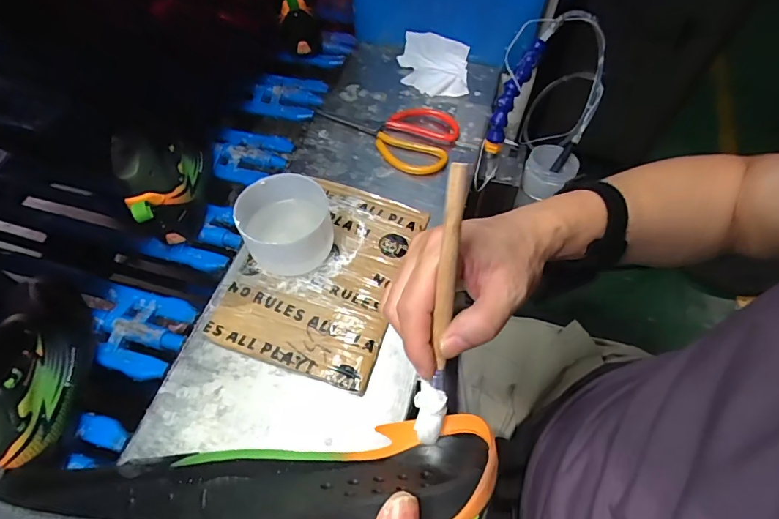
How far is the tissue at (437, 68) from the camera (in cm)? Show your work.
Endpoints: (397, 63), (467, 63)
True size ≈ 10.7 cm
Size in the image = 467 - 397 = 70 px
Focal length ≈ 450 px
Depth = focal length * true size / size in the image = 450 * 10.7 / 70 = 68.8 cm
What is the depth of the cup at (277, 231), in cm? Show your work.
Endpoints: (284, 173), (284, 276)
True size ≈ 11.1 cm
Size in the image = 276 - 173 = 103 px
Depth = focal length * true size / size in the image = 450 * 11.1 / 103 = 48.5 cm
